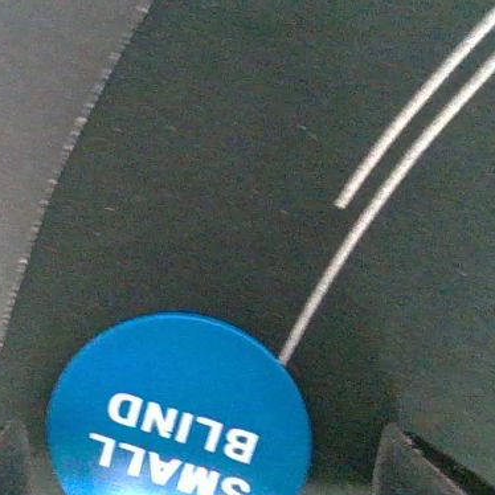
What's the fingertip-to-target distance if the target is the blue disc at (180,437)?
0.6 centimetres
